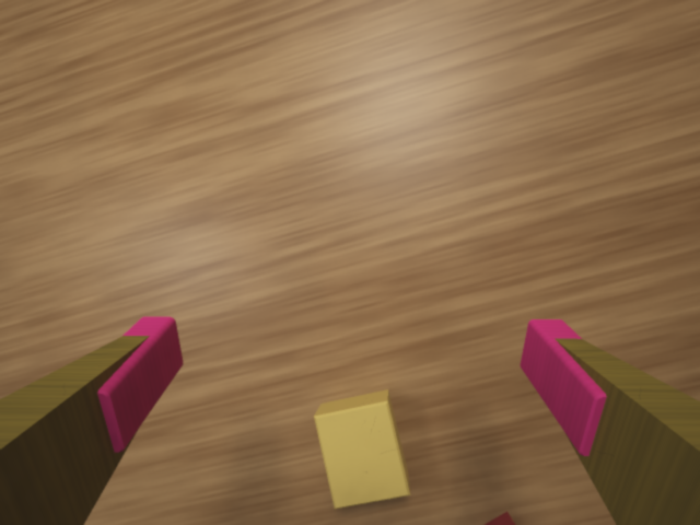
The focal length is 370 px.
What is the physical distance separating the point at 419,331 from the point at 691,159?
185 millimetres

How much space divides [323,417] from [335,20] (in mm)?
245

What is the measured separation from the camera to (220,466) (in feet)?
0.77

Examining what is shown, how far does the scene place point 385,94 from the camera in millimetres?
237

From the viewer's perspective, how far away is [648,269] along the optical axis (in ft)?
0.70

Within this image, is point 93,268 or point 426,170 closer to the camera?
point 426,170

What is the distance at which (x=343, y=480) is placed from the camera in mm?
203

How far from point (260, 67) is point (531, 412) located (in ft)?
0.90

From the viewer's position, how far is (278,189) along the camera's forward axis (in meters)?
0.24

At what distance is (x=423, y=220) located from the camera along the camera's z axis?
0.755 ft

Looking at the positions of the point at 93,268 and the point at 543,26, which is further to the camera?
the point at 93,268

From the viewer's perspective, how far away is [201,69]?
25.2cm

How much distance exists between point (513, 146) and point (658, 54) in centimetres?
9.8

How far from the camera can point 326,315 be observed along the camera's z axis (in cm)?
23.4

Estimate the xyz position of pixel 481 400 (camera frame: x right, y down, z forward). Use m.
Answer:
(0.078, 0.082, 0.221)

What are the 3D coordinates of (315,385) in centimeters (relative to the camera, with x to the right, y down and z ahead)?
(-2.1, 7.6, 23.2)

